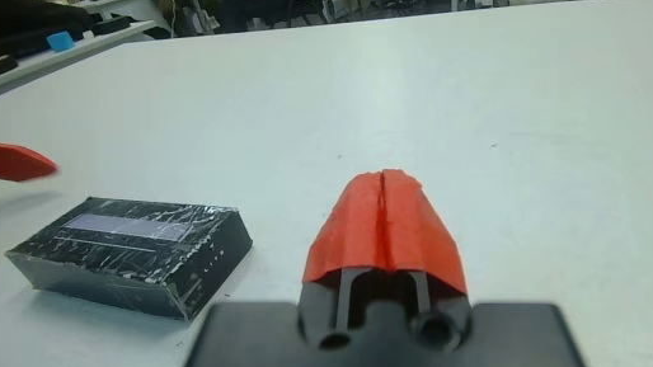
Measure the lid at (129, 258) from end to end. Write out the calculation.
Actual size ≈ 12.2 cm
Endpoints: (9, 250), (237, 266)
Size in pixels = √((237 - 9)² + (266 - 250)²) = 229 px
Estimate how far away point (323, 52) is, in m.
0.504
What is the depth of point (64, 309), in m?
0.193
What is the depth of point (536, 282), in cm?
16.2
